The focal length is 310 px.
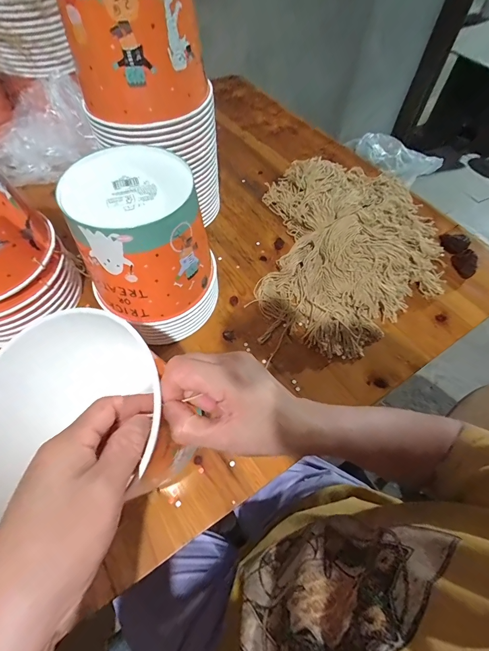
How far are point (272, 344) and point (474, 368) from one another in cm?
113.7

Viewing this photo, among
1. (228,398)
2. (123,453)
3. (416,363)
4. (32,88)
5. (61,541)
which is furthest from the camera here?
(32,88)

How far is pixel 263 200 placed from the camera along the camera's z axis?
565 millimetres

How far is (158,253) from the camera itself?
0.31 m

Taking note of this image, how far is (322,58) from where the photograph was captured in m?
1.20

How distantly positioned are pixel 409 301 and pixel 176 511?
0.41 meters

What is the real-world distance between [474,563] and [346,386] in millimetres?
207

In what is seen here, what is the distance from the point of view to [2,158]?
550 mm

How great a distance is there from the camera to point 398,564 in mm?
235

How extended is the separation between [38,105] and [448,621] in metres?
0.79

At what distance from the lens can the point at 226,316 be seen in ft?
1.46

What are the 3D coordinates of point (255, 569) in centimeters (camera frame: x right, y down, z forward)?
(1.2, 25.8, 33.1)

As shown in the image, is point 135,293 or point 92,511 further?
point 135,293

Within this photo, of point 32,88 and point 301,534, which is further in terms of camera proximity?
point 32,88

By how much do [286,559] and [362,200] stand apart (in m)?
0.49

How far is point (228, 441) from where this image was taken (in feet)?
0.71

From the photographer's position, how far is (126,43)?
0.31m

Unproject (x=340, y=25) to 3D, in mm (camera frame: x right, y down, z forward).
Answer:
(319, -995, 1037)

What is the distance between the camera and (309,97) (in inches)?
55.22

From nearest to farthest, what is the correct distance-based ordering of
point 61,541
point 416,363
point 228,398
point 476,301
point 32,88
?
point 61,541 → point 228,398 → point 416,363 → point 476,301 → point 32,88

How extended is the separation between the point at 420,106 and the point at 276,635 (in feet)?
6.22

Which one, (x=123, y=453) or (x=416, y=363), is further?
(x=416, y=363)

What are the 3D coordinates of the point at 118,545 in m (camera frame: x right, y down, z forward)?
(-0.124, 0.217, 0.309)
